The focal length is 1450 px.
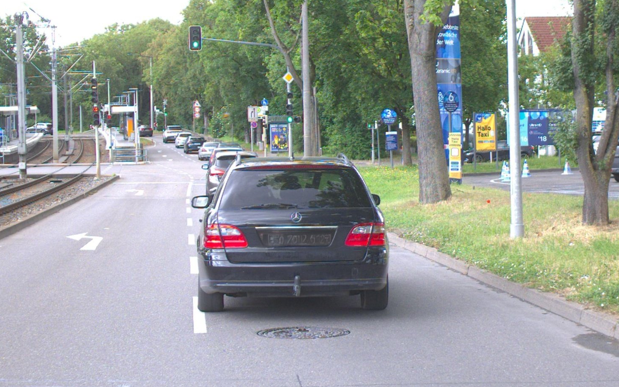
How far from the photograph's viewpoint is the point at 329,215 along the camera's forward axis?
489 inches

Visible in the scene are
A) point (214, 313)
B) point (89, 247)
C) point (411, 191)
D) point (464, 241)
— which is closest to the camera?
point (214, 313)

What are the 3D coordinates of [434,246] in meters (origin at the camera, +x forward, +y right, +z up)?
(21.41, 1.86, -0.78)

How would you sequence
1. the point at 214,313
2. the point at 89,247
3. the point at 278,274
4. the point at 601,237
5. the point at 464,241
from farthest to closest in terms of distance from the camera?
the point at 89,247 → the point at 464,241 → the point at 601,237 → the point at 214,313 → the point at 278,274

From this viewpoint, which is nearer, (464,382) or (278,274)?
(464,382)

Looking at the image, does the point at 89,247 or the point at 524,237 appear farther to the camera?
the point at 89,247

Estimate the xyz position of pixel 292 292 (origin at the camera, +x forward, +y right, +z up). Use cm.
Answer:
(1233, -14, -83)

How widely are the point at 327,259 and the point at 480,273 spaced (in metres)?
5.41

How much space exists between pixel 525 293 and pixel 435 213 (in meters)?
12.8

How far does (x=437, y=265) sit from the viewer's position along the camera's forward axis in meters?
19.5

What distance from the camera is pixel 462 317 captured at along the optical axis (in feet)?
44.5

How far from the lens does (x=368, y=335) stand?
1228 centimetres

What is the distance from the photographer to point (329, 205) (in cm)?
1243

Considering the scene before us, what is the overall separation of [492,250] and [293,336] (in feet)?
23.3

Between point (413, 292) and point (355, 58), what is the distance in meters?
48.8

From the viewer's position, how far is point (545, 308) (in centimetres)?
1417

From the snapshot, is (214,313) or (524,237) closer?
(214,313)

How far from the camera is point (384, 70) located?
6280cm

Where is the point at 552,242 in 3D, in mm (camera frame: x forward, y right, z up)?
(19188, 3224, -639)

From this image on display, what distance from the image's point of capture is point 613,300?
42.7 feet

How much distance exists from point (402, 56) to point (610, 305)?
162ft

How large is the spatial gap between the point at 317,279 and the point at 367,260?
1.52 feet

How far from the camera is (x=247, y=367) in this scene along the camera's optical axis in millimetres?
10312
